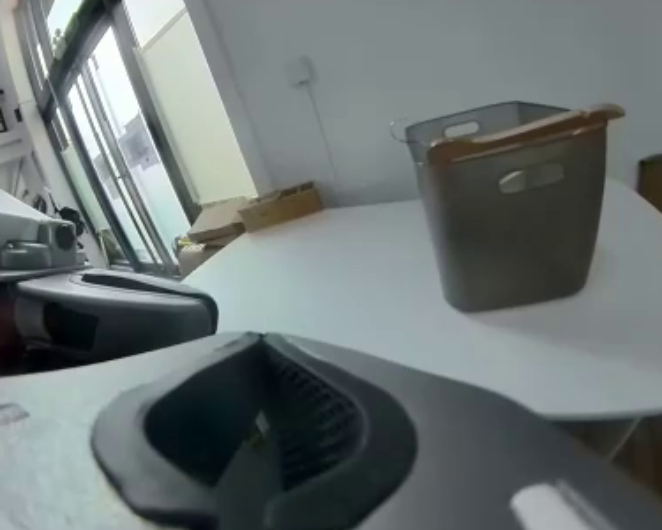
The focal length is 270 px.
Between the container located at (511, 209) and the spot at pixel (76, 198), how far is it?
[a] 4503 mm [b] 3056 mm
a

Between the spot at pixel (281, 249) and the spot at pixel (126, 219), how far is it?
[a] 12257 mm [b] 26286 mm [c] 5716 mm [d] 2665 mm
d

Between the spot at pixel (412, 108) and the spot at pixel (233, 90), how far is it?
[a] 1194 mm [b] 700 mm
b

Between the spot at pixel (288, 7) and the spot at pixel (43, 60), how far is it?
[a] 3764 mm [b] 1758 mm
a

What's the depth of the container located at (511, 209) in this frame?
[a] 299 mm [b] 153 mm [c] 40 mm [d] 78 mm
a

